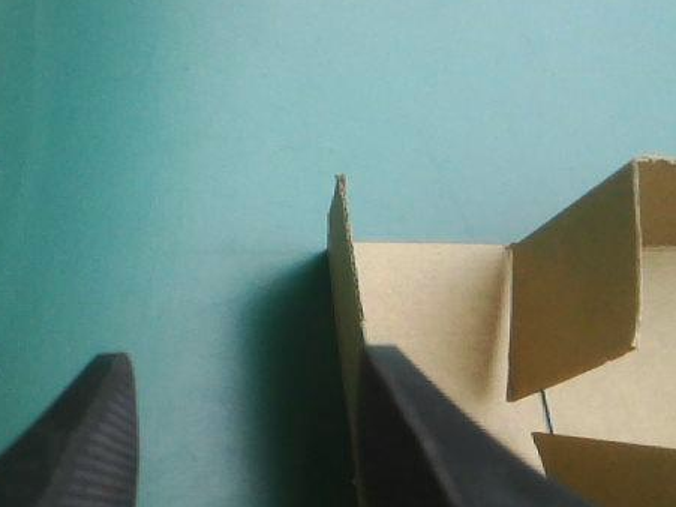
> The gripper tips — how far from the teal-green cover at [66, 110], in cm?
28.8 cm
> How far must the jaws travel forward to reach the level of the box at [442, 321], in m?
0.230 m
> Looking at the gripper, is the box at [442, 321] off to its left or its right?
Right
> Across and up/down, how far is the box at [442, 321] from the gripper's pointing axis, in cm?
10.3 cm to the right / 11.6 cm down
